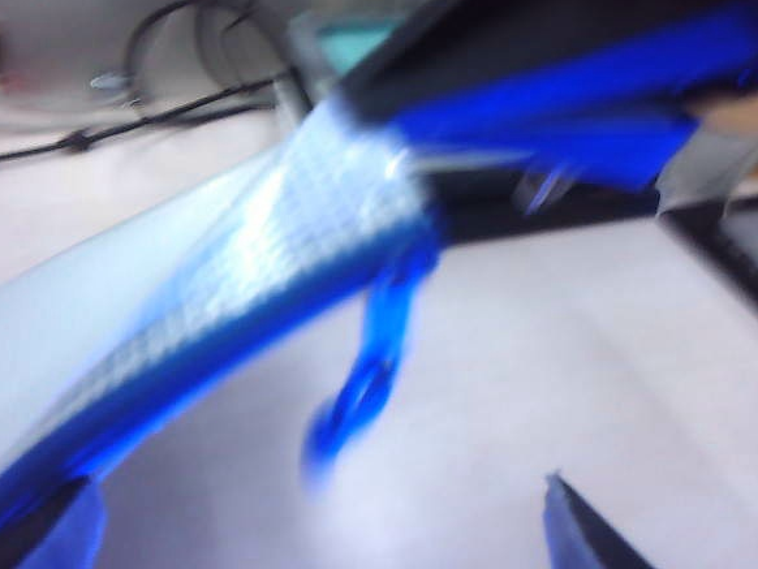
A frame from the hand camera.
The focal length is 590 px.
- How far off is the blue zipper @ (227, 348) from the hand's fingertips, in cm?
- 2.9 cm
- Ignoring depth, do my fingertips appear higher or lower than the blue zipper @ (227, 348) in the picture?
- lower
